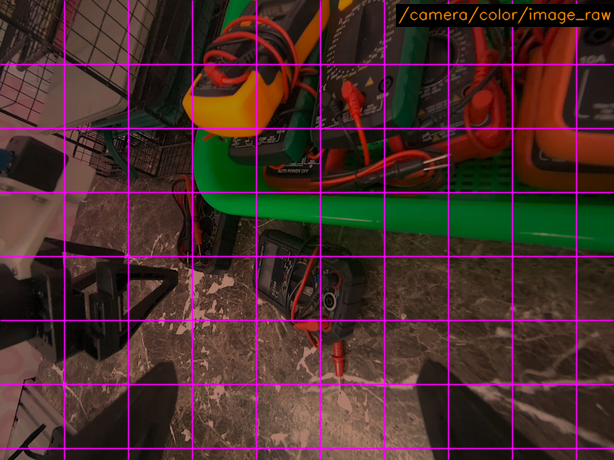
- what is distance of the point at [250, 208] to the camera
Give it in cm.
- around 19.8 cm
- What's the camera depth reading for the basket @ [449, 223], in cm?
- around 13.1 cm
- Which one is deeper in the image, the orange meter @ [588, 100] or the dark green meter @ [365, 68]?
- the dark green meter
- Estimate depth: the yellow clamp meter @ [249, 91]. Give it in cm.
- around 16.7 cm
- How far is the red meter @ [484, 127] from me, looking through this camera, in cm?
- around 17.4 cm
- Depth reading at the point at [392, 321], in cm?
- around 22.6 cm
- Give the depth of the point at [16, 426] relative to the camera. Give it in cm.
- around 52.7 cm
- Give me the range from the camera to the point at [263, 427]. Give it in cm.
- around 26.2 cm
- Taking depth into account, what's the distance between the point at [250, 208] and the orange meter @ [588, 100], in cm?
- around 18.8 cm
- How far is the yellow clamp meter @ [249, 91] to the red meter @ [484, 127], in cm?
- around 15.5 cm
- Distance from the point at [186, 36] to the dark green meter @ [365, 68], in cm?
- around 21.5 cm
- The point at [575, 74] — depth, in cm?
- around 12.0 cm
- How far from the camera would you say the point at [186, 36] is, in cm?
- around 27.2 cm
